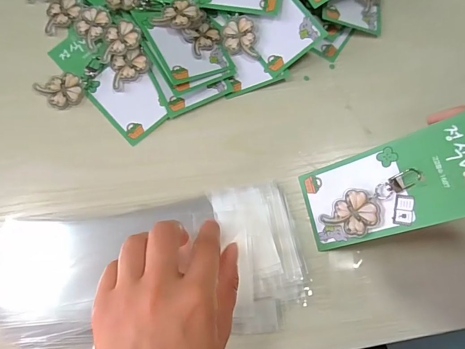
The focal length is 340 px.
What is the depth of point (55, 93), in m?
0.302
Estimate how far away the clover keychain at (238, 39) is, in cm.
32.2
